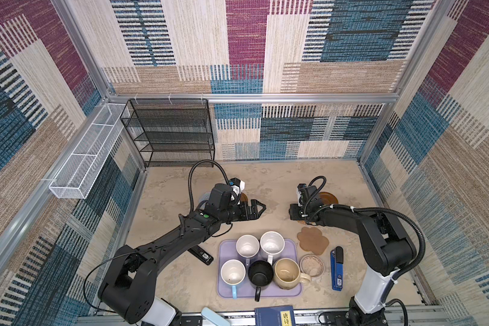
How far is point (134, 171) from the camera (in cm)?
119.4
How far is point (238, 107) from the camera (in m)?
1.025
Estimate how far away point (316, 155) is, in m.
1.255
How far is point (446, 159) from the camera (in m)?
0.746
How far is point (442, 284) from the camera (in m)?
0.781
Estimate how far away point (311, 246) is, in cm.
91.6
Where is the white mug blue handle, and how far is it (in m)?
(233, 272), 0.849 m
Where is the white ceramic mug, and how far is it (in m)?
(272, 243), 0.911 m
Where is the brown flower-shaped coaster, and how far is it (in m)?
(311, 239), 0.934 m
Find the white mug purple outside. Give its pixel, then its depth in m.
(247, 246), 0.900 m
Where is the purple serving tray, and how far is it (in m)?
(227, 249), 0.913 m
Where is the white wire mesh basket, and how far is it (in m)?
(105, 123), 0.899 m
